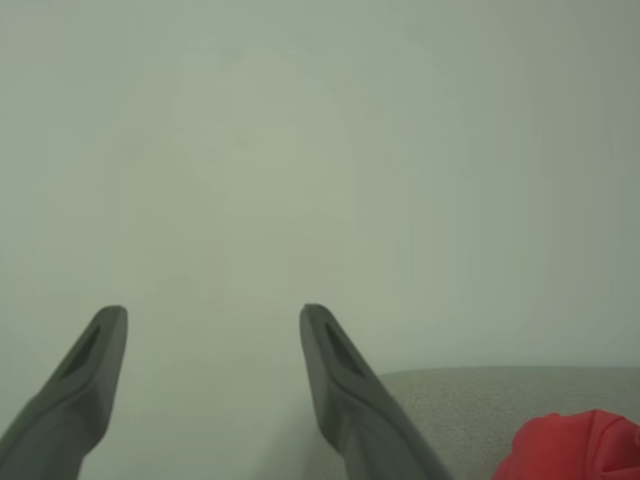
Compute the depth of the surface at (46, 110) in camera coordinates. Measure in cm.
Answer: The surface at (46, 110) sits about 41.6 cm away.
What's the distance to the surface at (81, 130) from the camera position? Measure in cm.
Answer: Maybe 42.5 cm.
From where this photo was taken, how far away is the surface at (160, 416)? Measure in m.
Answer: About 0.515 m.
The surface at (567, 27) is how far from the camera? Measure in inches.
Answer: It's about 17.7 in away.
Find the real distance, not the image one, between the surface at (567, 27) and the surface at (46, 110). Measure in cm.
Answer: Looks like 47.9 cm.
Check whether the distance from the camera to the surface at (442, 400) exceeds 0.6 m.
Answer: nope
